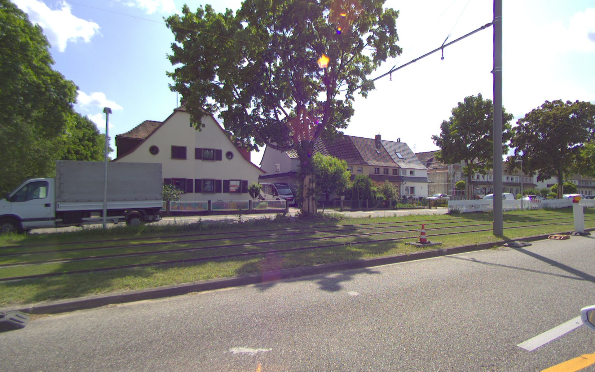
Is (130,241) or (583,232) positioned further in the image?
(583,232)

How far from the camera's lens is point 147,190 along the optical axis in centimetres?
1330

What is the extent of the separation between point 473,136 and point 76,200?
2942 cm

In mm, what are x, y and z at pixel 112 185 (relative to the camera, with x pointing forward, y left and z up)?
(12675, 7758, 95)

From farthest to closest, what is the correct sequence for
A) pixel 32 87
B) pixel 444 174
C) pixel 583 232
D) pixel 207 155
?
pixel 444 174 → pixel 207 155 → pixel 583 232 → pixel 32 87

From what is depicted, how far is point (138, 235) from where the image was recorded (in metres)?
10.8

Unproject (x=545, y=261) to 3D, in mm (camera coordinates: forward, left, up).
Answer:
(6780, -5470, -1566)

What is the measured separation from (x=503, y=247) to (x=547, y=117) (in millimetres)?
34019

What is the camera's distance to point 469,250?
8408 mm

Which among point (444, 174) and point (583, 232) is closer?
point (583, 232)

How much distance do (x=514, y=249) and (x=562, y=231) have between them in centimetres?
587

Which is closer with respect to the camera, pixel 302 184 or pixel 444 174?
pixel 302 184

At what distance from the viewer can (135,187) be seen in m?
13.1

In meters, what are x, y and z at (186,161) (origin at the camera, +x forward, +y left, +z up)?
(27.41, 10.15, 2.28)

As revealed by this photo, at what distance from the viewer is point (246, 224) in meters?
13.6

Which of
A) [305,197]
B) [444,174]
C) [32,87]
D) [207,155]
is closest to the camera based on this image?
[32,87]

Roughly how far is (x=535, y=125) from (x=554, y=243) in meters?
32.1

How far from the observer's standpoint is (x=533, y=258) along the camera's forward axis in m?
7.15

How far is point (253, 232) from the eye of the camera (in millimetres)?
11858

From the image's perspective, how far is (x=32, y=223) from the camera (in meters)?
11.4

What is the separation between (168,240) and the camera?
962 cm

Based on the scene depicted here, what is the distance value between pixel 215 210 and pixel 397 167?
108ft

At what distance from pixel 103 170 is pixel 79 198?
168cm
